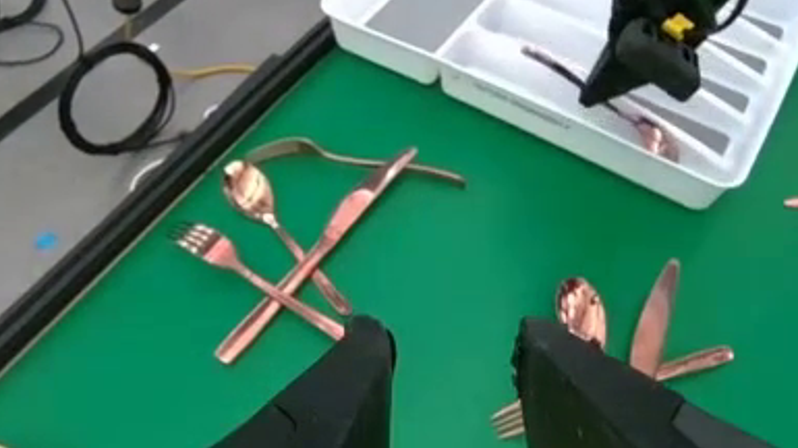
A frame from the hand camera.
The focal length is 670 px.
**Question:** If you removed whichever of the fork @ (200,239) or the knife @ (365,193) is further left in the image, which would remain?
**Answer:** the knife

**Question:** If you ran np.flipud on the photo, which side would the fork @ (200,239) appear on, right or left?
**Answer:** left

